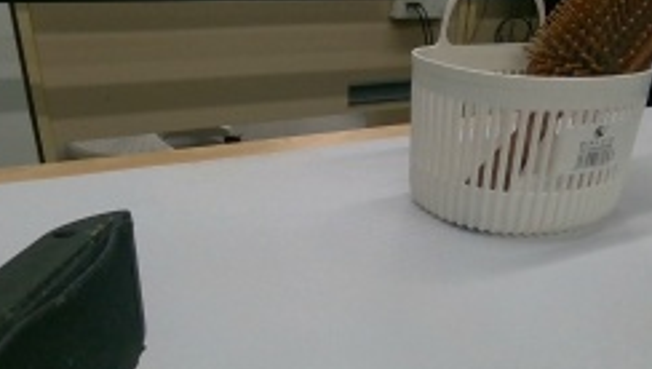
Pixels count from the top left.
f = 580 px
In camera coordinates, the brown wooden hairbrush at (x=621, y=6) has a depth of 15.1 in.
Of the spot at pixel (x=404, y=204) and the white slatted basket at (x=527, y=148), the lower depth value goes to the white slatted basket at (x=527, y=148).
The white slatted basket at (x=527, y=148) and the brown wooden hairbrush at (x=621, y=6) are 5.5 in apart.
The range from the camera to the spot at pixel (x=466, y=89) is 13.0 in.
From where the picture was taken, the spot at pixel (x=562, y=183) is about 13.3 in away.
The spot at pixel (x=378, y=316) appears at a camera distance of 10.9 in.
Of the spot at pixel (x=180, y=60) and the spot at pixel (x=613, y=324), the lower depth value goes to the spot at pixel (x=613, y=324).
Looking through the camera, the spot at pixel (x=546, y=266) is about 12.7 in away.
